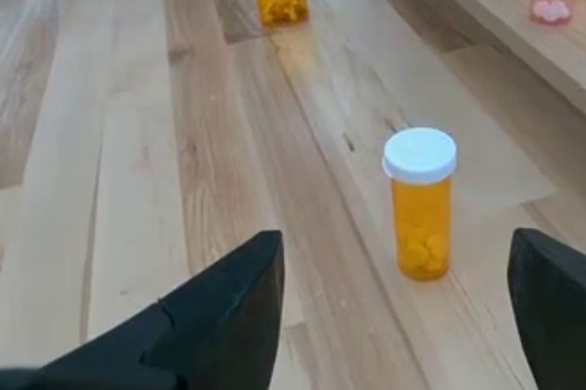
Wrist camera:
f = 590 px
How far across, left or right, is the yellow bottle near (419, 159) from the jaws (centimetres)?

Right: 1.6 centimetres

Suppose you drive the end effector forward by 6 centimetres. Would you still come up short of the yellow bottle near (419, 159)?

Yes

